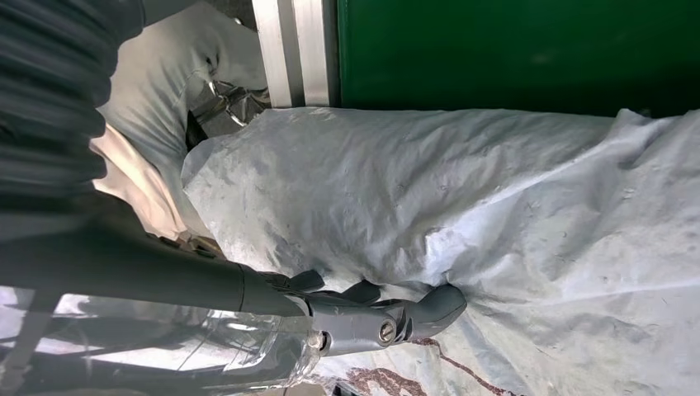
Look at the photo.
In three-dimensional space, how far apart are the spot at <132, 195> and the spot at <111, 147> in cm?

12.2 cm

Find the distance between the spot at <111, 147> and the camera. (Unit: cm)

77.1 cm

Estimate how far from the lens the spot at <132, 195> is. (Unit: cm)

83.2 cm

